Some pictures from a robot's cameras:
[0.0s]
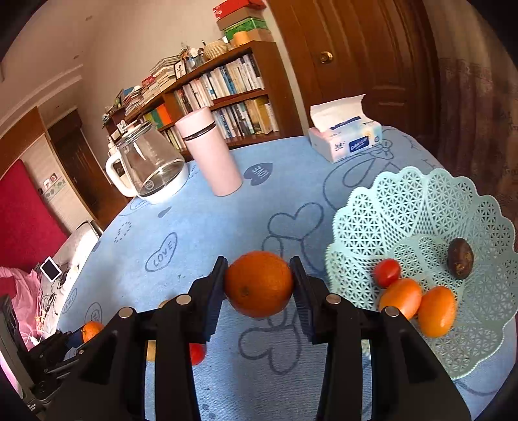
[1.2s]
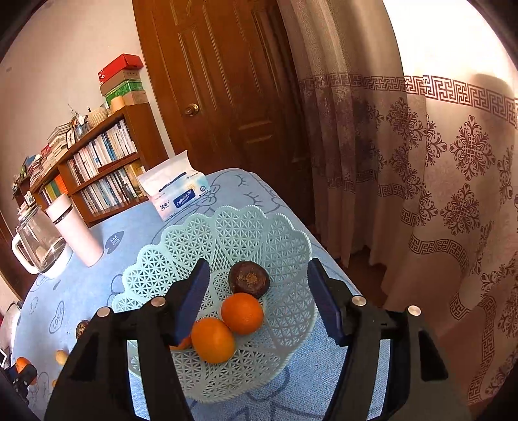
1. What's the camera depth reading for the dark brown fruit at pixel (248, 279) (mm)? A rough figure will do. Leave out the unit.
188
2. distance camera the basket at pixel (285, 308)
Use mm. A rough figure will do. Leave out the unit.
165
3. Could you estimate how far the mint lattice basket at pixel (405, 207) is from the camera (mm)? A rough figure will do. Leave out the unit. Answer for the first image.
185
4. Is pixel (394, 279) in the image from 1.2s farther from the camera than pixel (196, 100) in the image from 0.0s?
no
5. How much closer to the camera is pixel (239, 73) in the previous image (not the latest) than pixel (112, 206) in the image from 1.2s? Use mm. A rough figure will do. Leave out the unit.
239
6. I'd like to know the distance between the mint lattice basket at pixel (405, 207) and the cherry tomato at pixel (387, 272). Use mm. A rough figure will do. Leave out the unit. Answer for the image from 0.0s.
91
